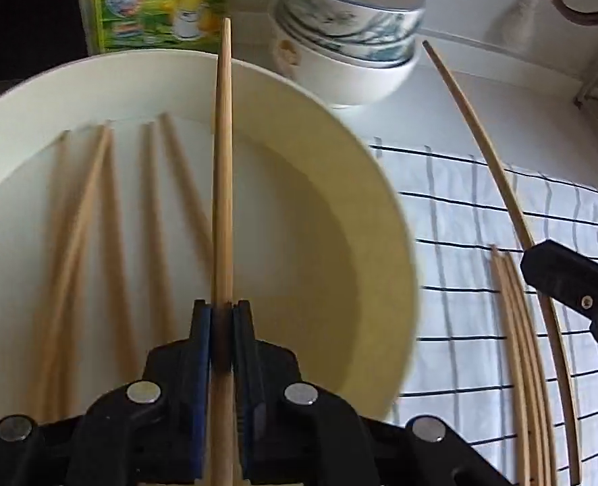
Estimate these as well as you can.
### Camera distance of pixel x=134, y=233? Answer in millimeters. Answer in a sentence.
Looking through the camera, pixel x=134, y=233 is about 241 millimeters away.

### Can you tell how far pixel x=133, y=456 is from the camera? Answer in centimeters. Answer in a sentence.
Seen from the camera, pixel x=133, y=456 lies at a depth of 6.4 centimeters.

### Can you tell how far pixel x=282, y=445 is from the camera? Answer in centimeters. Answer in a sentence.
The camera sees pixel x=282, y=445 at a depth of 7.2 centimeters.

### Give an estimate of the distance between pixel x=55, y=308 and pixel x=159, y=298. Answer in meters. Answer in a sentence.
The actual distance between pixel x=55, y=308 and pixel x=159, y=298 is close to 0.062 meters.

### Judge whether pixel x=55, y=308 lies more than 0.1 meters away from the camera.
Yes.

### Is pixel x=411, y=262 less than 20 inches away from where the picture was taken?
Yes.

